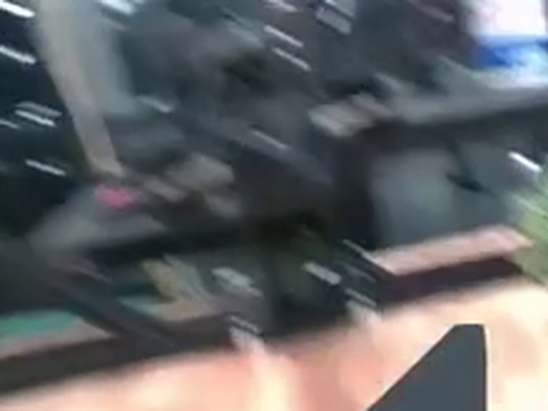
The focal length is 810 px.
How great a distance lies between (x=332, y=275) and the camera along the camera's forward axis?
768mm

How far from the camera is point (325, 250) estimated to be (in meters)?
0.775

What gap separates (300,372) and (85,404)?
18.9cm

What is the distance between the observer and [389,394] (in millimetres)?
81

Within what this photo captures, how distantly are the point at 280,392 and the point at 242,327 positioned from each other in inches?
4.47

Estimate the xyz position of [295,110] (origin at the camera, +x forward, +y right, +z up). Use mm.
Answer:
(629, 18, 71)

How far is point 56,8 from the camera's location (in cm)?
268.6

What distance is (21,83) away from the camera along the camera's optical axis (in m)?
2.719

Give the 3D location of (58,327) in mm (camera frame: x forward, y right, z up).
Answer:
(827, -193, -114)

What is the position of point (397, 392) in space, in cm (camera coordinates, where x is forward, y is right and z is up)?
(8.1, 1.2, -1.9)

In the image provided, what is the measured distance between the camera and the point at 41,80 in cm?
271.1

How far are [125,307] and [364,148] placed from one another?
293 mm

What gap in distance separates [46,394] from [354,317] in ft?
0.955

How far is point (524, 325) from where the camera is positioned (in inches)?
27.86

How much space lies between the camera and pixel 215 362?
795 mm

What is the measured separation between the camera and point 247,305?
79.1 centimetres
